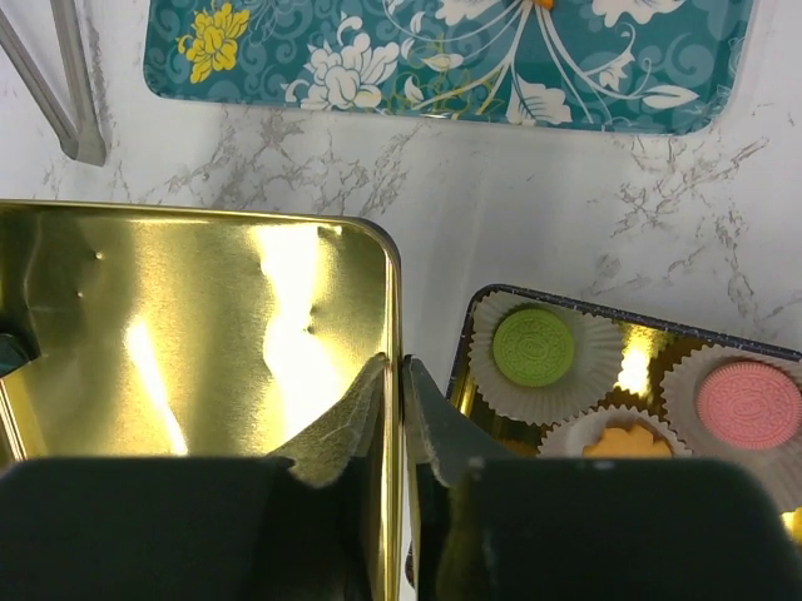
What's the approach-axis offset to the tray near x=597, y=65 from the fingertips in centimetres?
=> Around 19.2cm
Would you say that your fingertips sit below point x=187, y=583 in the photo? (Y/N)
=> N
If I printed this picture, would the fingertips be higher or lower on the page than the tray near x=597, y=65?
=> Lower
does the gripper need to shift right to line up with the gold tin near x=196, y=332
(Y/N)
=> N
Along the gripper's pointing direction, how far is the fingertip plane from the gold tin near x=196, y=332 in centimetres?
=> Around 3.0cm
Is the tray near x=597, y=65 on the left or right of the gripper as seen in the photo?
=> Right
